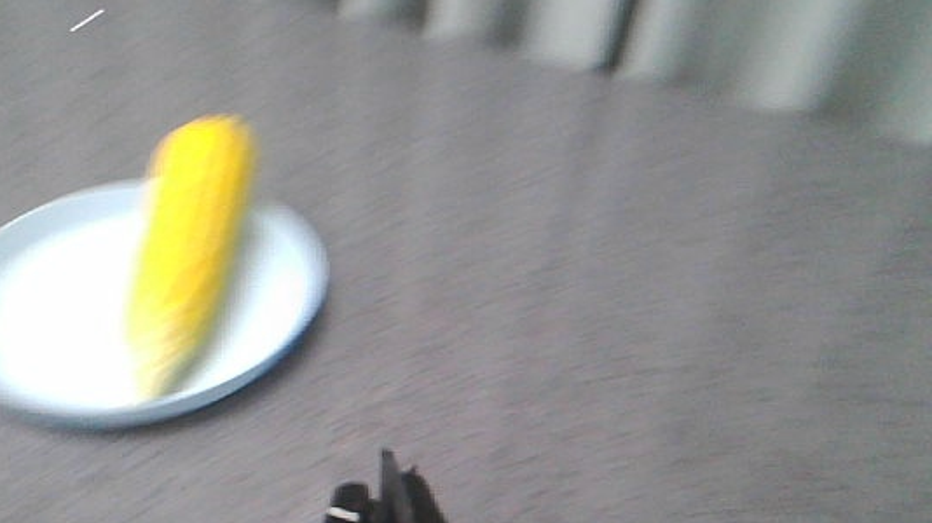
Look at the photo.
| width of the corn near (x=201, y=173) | 5 cm |
